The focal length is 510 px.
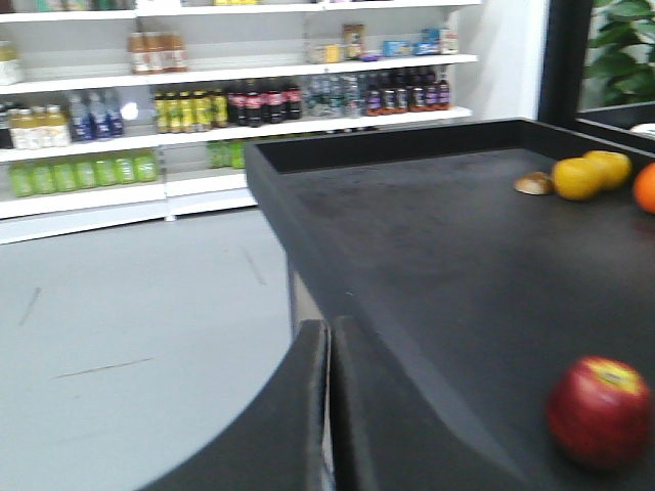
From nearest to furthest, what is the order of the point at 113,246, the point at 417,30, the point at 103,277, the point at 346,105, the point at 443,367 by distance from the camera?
the point at 443,367
the point at 103,277
the point at 113,246
the point at 346,105
the point at 417,30

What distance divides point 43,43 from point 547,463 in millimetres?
2870

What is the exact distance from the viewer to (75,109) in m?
2.456

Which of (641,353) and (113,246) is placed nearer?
(641,353)

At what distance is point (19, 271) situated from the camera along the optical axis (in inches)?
86.43

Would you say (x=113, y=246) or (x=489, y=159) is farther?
(x=113, y=246)

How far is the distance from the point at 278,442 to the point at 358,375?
2.4 cm

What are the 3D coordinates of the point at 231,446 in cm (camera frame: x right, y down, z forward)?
(-1.2, 2.9, 6.8)

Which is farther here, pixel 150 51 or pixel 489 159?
pixel 150 51

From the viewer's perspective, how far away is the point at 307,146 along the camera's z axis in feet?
3.694

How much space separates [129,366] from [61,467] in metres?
0.383

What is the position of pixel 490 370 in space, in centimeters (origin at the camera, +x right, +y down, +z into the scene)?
(16.9, 14.3, 51.8)

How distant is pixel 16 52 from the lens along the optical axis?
240.7 centimetres

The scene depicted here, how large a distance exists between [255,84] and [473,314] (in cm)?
240.5

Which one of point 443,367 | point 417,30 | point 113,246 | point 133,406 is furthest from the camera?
point 417,30

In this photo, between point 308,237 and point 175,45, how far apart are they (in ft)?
7.342

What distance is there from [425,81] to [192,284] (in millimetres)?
1811

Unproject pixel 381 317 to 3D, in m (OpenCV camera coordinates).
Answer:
(0.055, 0.085, 0.489)

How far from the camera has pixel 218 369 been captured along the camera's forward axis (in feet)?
5.136

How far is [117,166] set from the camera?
267.2 cm

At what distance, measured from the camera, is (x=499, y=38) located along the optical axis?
9.388ft

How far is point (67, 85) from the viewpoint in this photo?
93.14 inches

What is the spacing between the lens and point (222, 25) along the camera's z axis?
9.017ft
